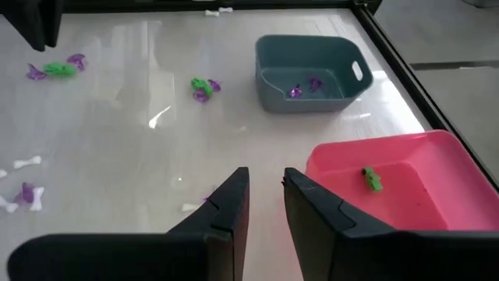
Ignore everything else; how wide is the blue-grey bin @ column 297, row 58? 11.2 cm
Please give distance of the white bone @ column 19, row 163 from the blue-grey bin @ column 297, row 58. 38.0 cm
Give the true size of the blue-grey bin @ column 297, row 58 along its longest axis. 15.9 cm
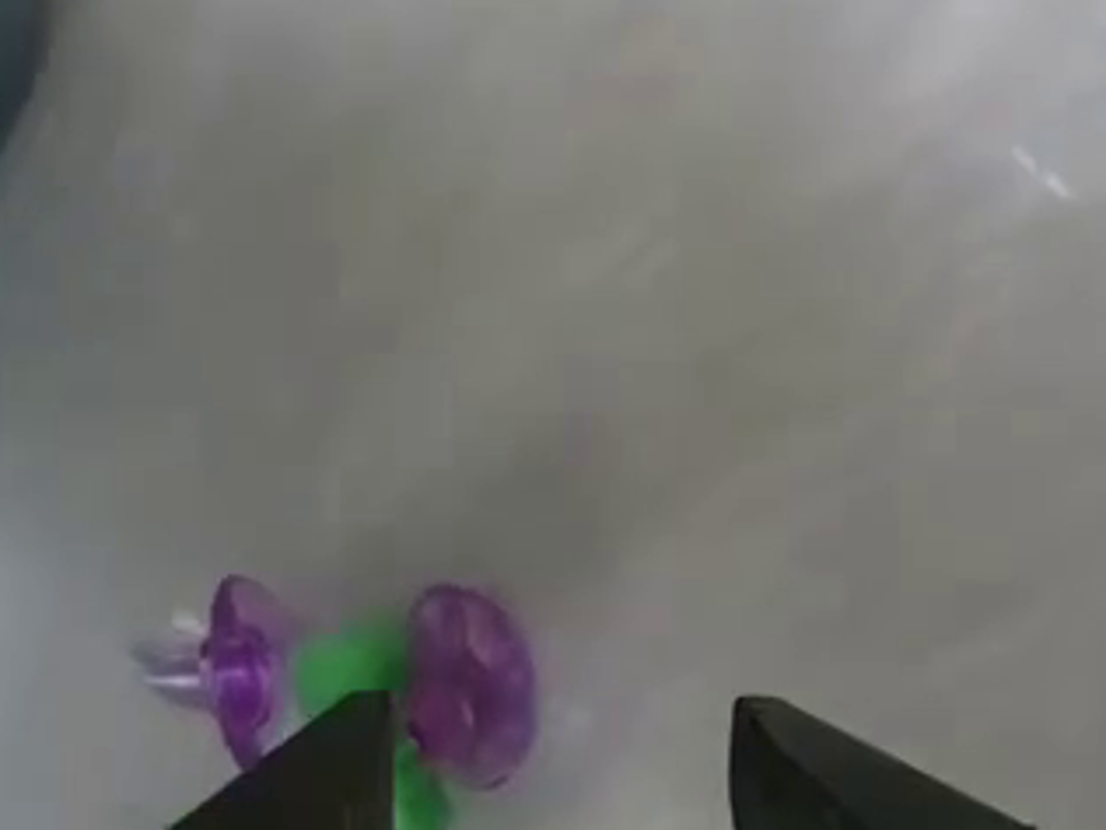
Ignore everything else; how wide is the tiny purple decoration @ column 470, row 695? 1.4 cm
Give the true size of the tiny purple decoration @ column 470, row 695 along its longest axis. 2.3 cm
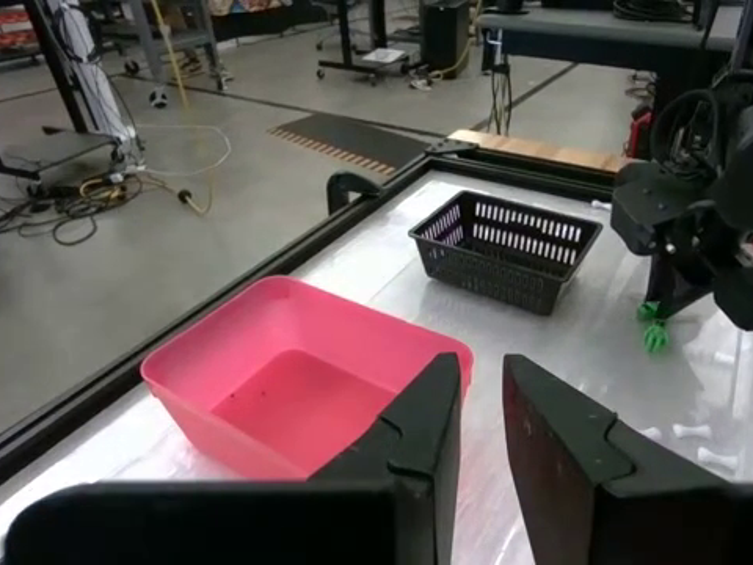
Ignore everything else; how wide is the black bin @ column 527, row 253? 15.6 cm
